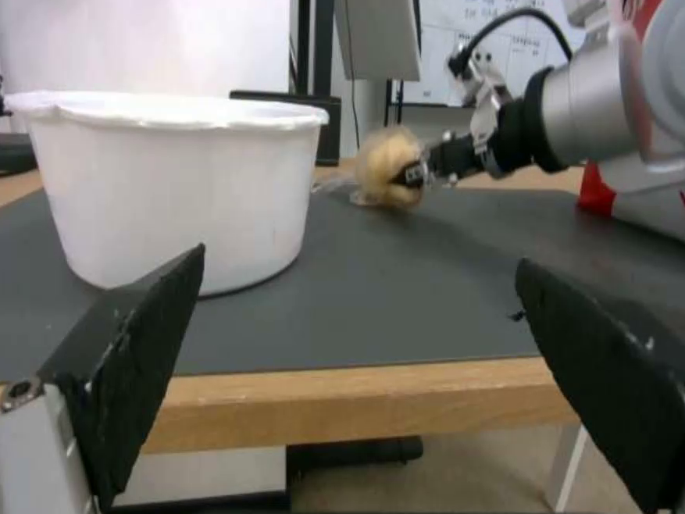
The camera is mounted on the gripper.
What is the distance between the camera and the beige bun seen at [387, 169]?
Approx. 43.8 cm.
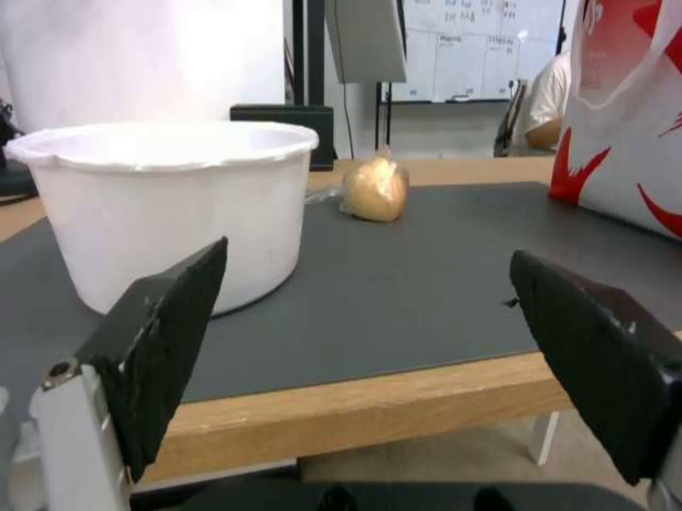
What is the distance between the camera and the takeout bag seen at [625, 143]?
Approx. 40.9 cm.
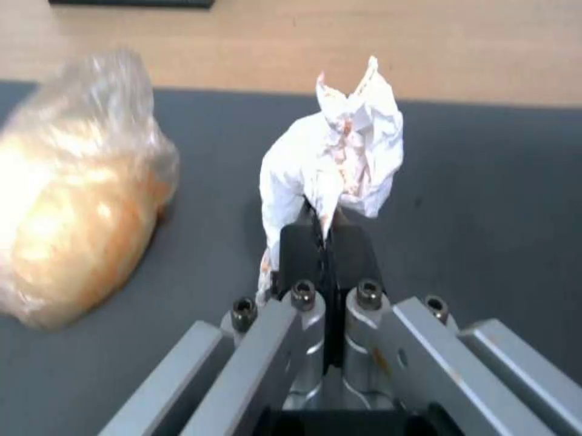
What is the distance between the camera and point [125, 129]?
Approx. 13.2 cm.
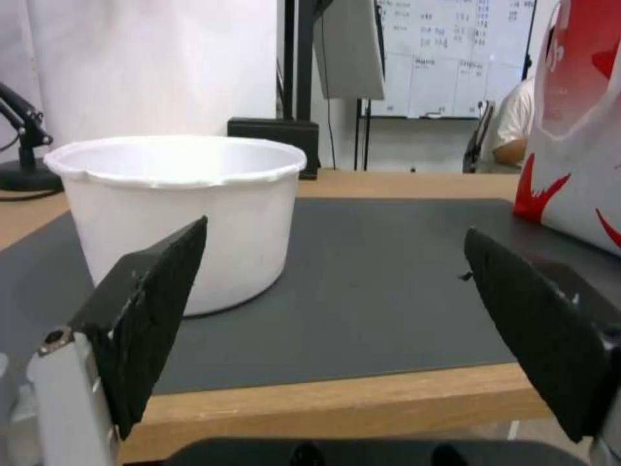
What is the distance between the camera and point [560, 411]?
Approx. 7.9 cm.
